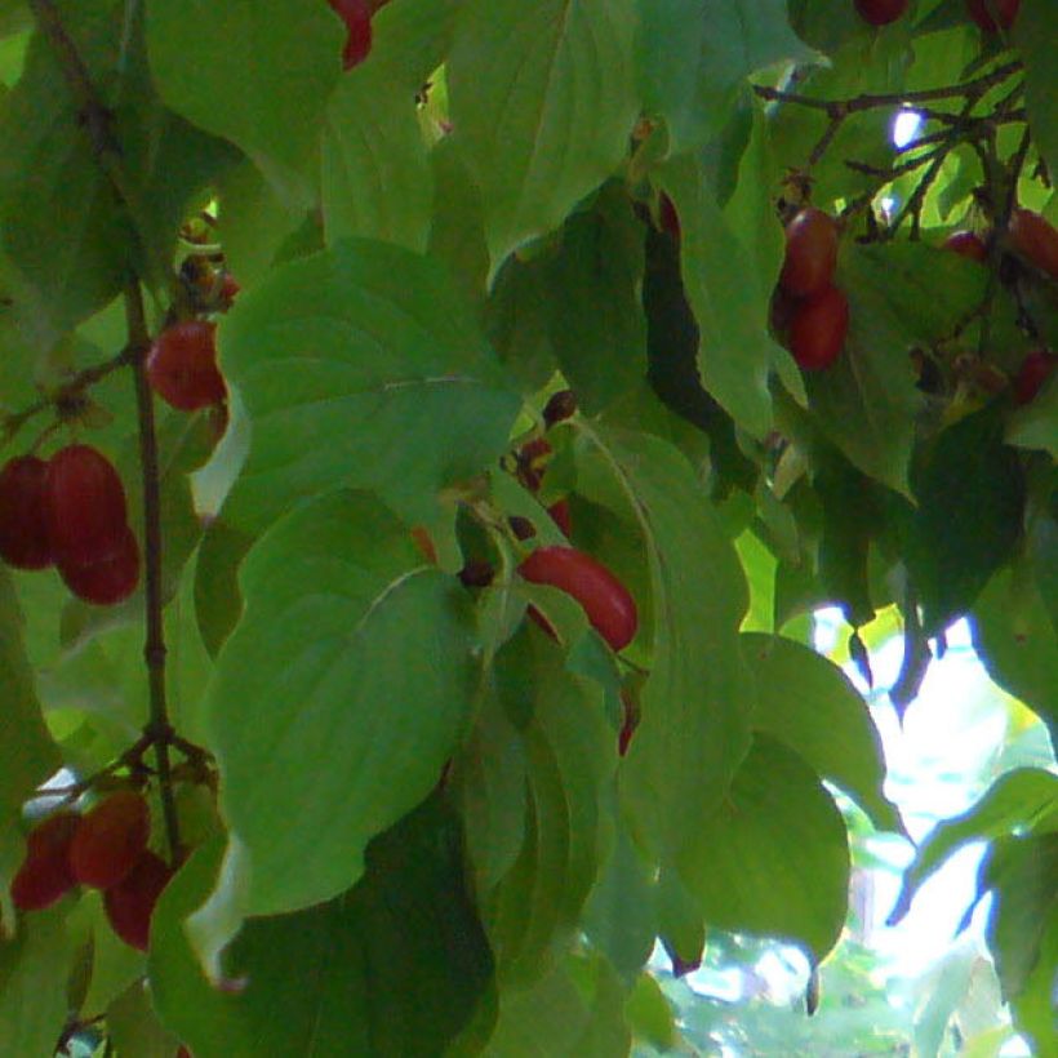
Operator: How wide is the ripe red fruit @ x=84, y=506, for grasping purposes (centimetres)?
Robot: 1.2
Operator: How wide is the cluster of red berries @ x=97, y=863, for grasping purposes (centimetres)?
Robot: 2.2
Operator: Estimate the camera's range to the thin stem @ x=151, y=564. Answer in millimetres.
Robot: 376
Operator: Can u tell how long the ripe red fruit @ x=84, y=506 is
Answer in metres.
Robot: 0.018
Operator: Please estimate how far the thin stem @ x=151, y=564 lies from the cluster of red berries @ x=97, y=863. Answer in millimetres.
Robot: 45
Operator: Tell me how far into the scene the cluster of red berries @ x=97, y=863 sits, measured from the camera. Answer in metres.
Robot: 0.371
